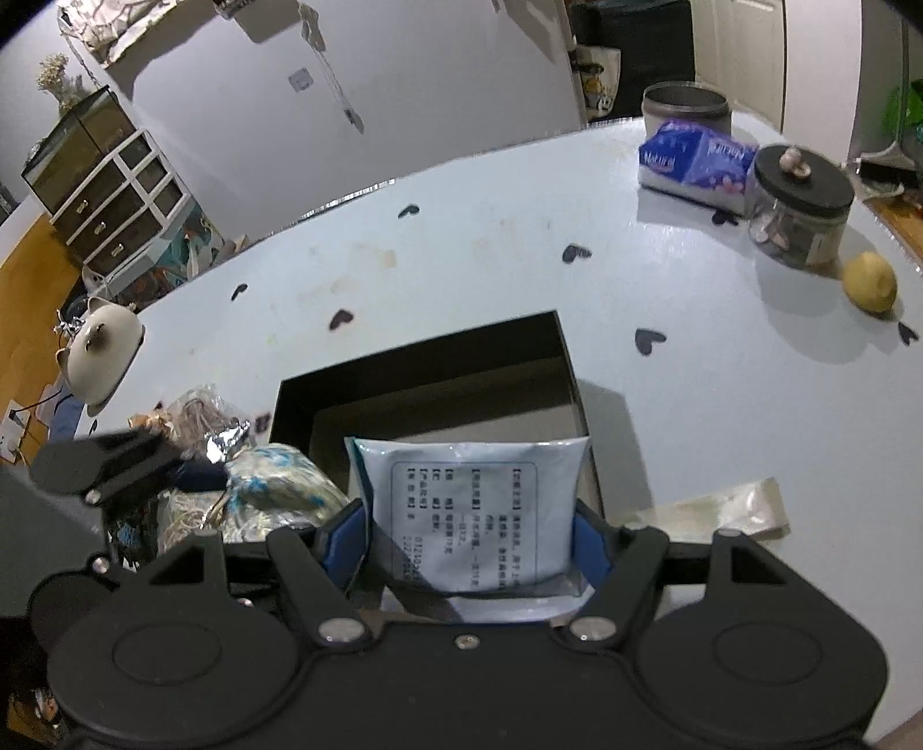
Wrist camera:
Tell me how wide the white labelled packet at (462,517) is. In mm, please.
around 62 mm
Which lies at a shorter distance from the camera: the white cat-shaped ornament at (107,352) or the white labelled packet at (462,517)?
the white labelled packet
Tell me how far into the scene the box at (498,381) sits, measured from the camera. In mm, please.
around 294 mm
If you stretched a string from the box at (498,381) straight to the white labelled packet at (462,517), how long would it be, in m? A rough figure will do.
around 0.17 m
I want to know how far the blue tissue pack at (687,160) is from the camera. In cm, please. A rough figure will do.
around 33 cm
